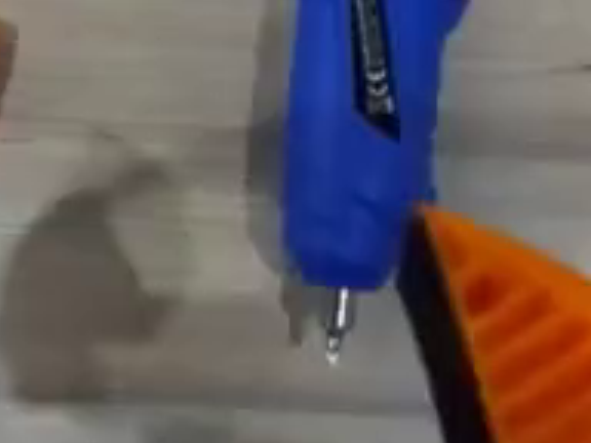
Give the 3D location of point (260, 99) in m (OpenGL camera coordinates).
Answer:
(-0.012, 0.041, -0.381)

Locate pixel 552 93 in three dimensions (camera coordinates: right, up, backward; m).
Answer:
(0.084, 0.043, -0.392)

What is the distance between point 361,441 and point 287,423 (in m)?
0.025

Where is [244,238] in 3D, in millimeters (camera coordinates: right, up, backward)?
(-18, -6, -381)

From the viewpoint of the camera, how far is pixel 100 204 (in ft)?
1.230

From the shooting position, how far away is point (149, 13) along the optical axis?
0.376 meters

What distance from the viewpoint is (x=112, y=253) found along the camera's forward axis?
376 mm

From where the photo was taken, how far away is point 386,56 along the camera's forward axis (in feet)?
1.121

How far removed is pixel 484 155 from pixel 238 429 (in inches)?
4.85

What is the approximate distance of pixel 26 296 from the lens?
14.66 inches

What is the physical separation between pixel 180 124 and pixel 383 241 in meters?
0.082

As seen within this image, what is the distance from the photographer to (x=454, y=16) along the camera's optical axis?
1.182 ft

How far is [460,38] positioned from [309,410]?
13.5cm

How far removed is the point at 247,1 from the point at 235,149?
5.0cm

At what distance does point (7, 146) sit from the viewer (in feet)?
1.217

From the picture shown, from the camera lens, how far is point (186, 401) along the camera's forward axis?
379 millimetres

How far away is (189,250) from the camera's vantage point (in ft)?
1.243
